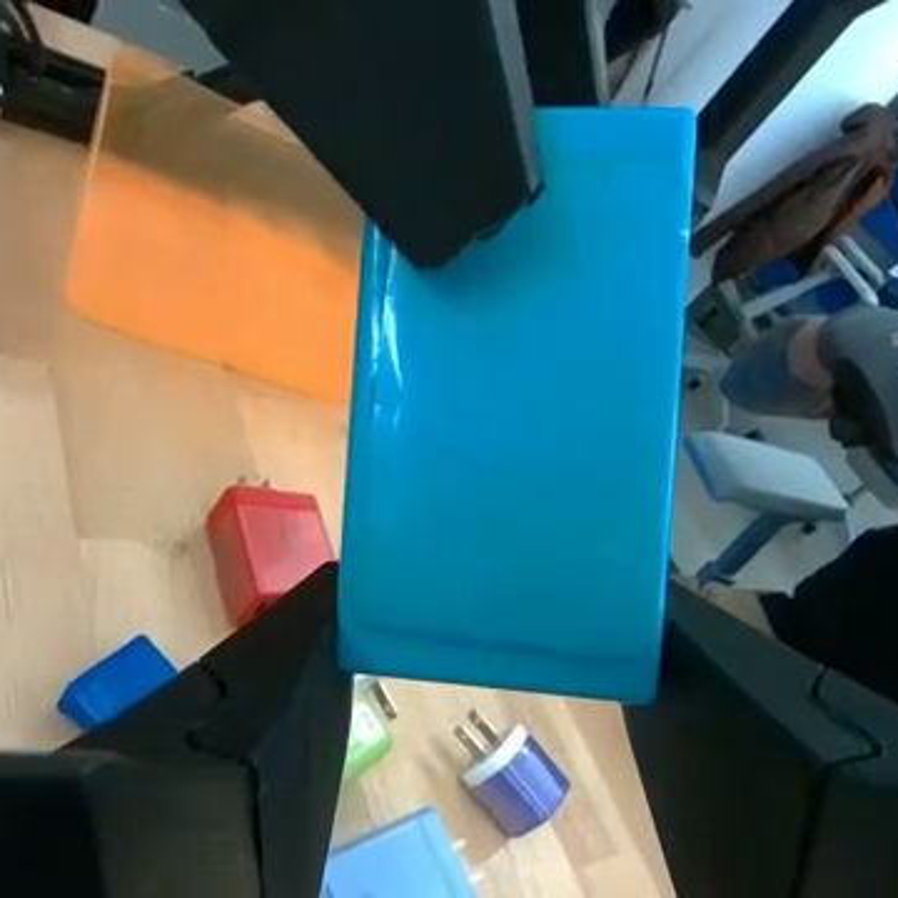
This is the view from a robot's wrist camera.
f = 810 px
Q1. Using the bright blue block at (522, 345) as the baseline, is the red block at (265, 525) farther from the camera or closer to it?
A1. Farther.

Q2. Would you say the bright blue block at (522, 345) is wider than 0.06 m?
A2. No.

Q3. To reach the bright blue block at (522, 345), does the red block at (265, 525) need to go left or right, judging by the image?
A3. Right.

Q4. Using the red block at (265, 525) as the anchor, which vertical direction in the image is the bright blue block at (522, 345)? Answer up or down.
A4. Up.

